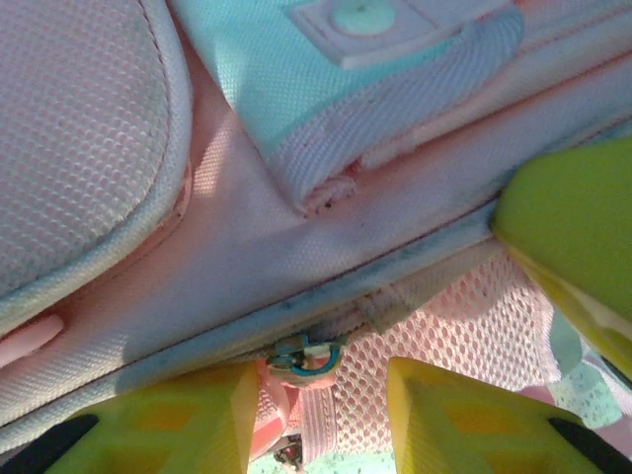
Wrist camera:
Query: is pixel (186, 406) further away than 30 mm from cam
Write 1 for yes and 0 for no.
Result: 1
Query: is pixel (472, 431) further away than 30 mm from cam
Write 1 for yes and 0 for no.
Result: 1
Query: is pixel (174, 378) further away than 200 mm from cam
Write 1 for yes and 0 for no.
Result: 0
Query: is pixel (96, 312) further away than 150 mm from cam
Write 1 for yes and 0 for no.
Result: 0
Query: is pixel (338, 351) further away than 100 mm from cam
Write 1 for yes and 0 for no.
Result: 0
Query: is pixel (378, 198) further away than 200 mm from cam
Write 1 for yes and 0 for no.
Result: 0
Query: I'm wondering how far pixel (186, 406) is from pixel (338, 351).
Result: around 34 mm
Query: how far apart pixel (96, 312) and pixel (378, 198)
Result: around 60 mm
